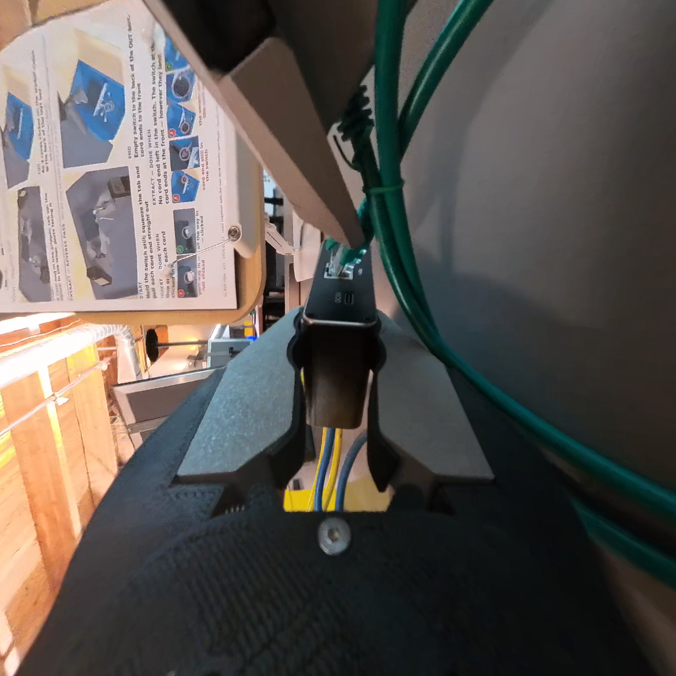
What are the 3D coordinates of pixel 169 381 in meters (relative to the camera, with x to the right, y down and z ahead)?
(-0.416, 0.107, 0.698)

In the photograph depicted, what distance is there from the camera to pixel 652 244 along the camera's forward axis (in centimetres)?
6.4

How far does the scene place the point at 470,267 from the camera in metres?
0.116

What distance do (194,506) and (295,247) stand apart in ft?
1.316

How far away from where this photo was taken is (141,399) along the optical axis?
0.690 meters

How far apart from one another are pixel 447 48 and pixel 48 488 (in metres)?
5.338

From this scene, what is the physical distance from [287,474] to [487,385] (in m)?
0.068

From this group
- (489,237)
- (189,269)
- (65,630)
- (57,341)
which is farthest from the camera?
(57,341)

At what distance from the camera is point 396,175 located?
3.32 inches

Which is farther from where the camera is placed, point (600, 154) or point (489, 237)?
point (489, 237)

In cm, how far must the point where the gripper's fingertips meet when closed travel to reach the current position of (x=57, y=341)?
396.7

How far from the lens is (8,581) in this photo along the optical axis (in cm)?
314.8

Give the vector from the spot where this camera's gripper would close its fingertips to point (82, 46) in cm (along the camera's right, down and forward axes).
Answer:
(-24.5, -26.5, 12.0)

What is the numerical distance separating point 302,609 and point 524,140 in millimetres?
133

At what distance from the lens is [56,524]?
11.914 ft

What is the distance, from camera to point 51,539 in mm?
3655

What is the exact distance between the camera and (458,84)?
0.385ft

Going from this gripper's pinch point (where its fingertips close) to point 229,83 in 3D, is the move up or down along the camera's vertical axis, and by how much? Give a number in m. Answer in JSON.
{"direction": "up", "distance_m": 0.034}

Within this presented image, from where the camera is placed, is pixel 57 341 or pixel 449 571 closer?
pixel 449 571

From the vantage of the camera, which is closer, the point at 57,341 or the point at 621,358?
the point at 621,358

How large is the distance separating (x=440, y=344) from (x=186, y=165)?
0.939 ft

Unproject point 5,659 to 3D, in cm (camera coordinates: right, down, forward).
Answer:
(-306.8, 296.7, 261.4)

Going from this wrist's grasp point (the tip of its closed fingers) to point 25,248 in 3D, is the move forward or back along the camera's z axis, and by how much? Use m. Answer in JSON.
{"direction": "forward", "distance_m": 0.175}

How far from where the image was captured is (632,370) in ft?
0.225

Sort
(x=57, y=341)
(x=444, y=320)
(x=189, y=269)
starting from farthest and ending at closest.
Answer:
(x=57, y=341)
(x=189, y=269)
(x=444, y=320)

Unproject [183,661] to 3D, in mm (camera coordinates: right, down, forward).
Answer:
(-21, 43, 38)

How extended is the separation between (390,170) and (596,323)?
0.070 metres
